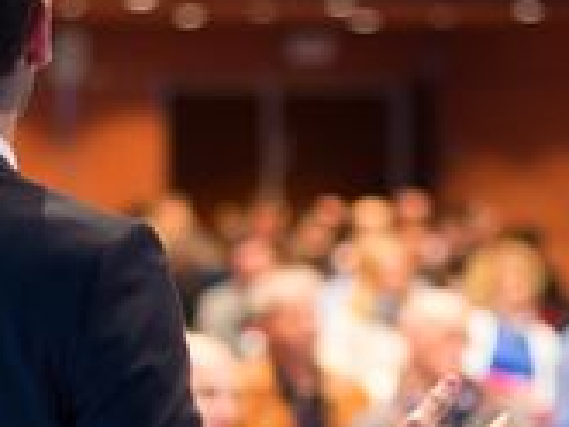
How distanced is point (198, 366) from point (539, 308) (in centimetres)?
600

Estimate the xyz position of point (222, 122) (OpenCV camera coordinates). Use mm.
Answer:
(-420, -618, 17948)

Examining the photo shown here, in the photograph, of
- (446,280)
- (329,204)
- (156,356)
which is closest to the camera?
(156,356)

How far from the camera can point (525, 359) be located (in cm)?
986

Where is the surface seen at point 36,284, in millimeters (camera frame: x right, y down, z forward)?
(-179, 51, 1907)

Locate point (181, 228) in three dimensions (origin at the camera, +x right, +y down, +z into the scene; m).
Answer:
(-0.53, 0.08, 13.48)

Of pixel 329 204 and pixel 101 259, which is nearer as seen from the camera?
pixel 101 259

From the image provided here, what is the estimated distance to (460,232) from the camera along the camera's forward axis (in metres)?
15.5

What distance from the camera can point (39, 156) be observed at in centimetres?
1710

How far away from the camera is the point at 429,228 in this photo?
16.6m

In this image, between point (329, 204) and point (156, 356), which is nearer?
point (156, 356)

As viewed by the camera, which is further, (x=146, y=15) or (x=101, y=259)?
(x=146, y=15)

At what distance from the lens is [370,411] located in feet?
24.6

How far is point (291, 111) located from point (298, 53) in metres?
0.41

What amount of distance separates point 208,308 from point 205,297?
10.1 inches

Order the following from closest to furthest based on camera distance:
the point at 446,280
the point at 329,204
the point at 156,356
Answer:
the point at 156,356 → the point at 446,280 → the point at 329,204

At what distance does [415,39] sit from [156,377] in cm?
1681

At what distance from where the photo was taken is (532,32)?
1782 cm

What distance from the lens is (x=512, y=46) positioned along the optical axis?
59.1 ft

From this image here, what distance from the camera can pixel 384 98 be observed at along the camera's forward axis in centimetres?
1864

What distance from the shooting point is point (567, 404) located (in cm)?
938

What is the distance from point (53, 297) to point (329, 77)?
1645 cm

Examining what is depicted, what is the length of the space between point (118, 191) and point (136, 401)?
15.6 m
